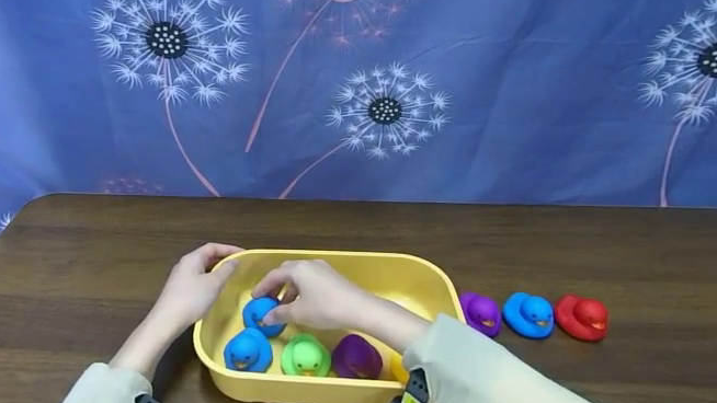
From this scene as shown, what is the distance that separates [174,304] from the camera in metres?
0.46

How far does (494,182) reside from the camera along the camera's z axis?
74.8 cm

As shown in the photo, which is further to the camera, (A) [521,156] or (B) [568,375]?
(A) [521,156]

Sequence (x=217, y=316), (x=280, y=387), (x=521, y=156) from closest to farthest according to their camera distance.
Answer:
(x=280, y=387)
(x=217, y=316)
(x=521, y=156)

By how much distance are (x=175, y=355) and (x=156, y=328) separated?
9.0cm

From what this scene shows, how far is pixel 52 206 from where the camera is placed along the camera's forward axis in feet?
2.28

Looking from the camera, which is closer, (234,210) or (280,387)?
(280,387)

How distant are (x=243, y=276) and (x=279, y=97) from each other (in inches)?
9.40

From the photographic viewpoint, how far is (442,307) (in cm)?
54.6

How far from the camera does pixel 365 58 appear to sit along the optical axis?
0.58 metres

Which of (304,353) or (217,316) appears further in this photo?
(217,316)

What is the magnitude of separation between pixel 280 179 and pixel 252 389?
33.2 cm

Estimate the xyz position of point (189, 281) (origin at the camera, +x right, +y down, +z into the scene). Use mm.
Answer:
(-161, 85, 481)

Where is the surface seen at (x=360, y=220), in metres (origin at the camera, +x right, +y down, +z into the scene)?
(0.001, 0.029, 0.735)

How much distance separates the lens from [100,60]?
546mm

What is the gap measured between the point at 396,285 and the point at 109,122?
0.42 metres

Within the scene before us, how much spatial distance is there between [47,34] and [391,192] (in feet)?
1.66

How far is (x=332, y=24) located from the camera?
54.3 cm

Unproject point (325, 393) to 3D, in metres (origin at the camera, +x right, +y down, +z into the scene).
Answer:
(-0.031, 0.183, 0.468)

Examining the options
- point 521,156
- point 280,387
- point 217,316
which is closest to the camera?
point 280,387

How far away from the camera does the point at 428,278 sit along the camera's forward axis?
55.8cm

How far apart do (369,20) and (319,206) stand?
32.0 centimetres

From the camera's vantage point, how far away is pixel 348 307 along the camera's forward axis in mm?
442
